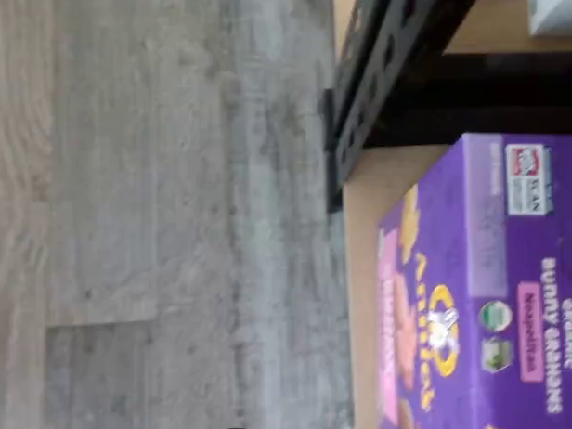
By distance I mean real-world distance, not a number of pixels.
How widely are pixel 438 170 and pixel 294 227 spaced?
0.246m

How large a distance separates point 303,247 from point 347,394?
122 millimetres

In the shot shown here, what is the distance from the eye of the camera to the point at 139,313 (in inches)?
17.56

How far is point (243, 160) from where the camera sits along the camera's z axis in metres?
0.477

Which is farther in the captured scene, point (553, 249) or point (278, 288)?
point (278, 288)

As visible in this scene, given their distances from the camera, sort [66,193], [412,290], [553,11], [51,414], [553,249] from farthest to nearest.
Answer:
[66,193] > [51,414] > [553,11] > [412,290] > [553,249]

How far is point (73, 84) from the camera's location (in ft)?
1.587

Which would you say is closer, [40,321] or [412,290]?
[412,290]

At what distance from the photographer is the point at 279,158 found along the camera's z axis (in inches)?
18.83

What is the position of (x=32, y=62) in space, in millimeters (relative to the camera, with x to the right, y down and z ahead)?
(-216, -129, 486)

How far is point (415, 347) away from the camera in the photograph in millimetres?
256

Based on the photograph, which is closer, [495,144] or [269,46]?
[495,144]

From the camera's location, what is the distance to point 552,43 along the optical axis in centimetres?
42.0

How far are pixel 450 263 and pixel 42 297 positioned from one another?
0.352 metres

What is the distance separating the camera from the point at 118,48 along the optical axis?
492 millimetres

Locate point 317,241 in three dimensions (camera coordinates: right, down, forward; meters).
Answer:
(0.026, 0.023, 0.465)

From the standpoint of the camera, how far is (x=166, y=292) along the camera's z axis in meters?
0.450

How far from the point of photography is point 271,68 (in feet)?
1.623

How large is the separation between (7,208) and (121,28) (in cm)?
18.1

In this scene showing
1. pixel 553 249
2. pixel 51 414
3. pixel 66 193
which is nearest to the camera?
pixel 553 249

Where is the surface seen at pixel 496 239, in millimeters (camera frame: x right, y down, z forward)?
(71, 8, 190)

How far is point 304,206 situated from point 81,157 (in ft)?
0.624

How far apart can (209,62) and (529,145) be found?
0.350 meters
